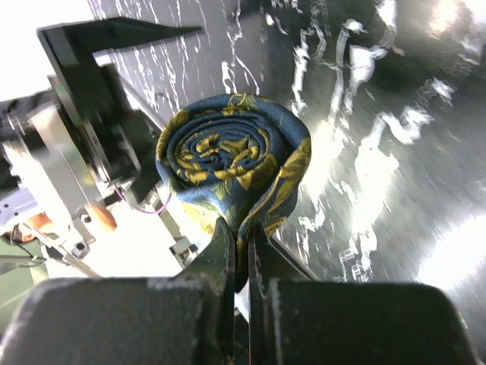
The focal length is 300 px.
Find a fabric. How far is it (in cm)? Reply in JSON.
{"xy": [233, 152], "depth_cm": 13.5}
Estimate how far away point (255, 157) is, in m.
0.13
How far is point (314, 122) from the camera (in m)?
0.22
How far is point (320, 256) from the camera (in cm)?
31.6
